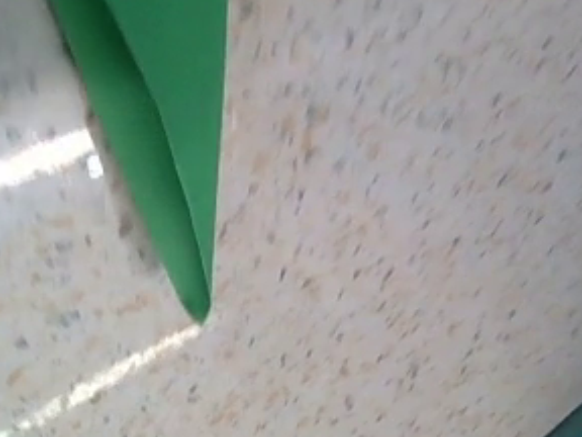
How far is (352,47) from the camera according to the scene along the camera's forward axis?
153mm

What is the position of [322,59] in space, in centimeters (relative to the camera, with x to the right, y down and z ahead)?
(0.6, -3.0, 15.0)

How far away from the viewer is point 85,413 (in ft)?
0.50

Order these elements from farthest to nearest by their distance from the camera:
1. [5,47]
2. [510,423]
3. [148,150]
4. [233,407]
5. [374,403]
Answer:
[510,423] > [374,403] > [233,407] > [148,150] > [5,47]

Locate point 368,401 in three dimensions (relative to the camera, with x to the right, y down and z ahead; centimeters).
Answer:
(2.2, 5.1, 22.2)

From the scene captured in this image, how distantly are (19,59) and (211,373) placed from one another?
0.277 feet

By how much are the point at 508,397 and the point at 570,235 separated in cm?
6.8

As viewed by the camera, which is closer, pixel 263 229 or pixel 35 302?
pixel 35 302

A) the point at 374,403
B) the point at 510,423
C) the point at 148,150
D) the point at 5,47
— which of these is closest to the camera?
the point at 5,47

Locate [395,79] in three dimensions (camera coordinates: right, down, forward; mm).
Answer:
(22, -29, 166)

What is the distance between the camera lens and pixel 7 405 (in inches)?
5.50

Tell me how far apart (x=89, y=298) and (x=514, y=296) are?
0.16 metres

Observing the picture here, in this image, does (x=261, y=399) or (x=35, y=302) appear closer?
(x=35, y=302)

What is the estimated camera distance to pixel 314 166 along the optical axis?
162 millimetres

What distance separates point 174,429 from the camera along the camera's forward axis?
0.17 meters

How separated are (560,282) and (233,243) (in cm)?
15.8

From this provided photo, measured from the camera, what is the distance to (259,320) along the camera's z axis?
0.17m

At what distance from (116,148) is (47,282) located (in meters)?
0.03

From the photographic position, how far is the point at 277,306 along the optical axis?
6.93 inches

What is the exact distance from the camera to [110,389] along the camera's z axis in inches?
6.06

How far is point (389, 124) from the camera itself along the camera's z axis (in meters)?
0.17

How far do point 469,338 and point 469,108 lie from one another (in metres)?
0.09

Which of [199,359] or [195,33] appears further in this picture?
[199,359]
